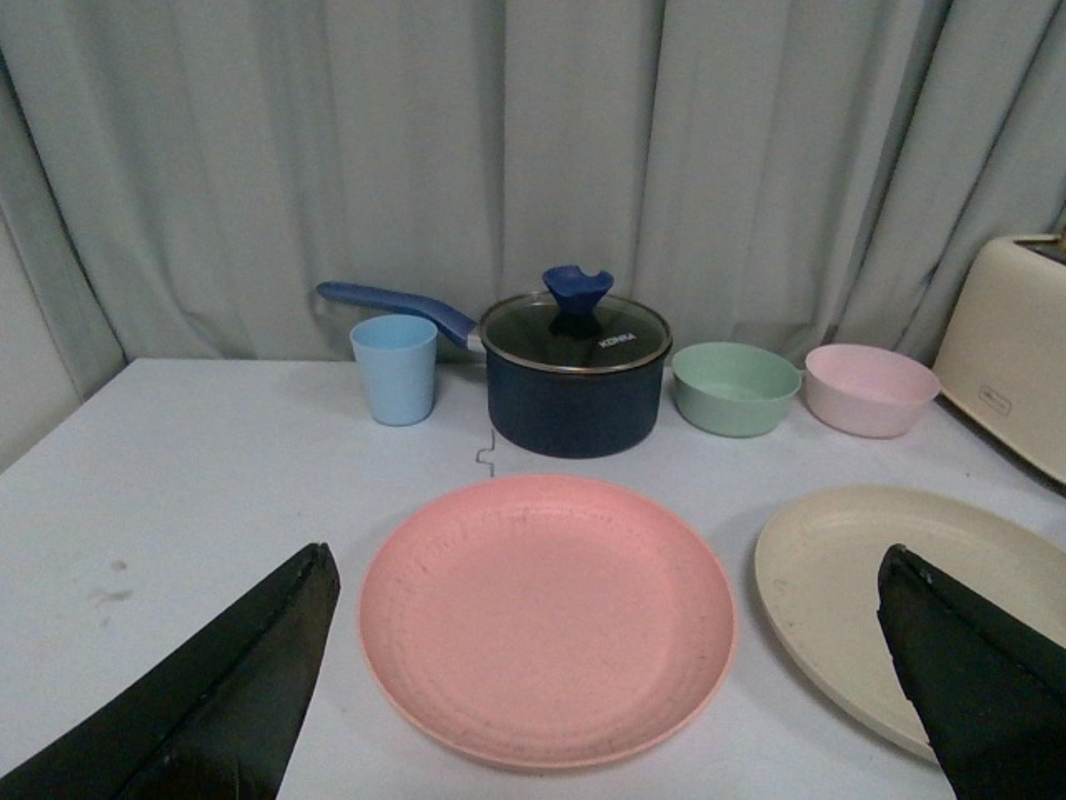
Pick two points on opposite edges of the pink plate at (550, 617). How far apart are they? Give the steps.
Physical size ≈ 22.0 cm
Opposite edges: (360, 622), (737, 622)
Size in the image = 737 - 360 = 377 px
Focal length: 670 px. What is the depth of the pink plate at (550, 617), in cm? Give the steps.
Depth = focal length × physical size / size in the image = 670 × 22.0 / 377 = 39.1 cm
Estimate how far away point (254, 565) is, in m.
0.462
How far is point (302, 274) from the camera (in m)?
0.640
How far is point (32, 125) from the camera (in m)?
0.562
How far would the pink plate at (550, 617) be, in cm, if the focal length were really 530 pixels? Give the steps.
Depth = focal length × physical size / size in the image = 530 × 22.0 / 377 = 30.9 cm
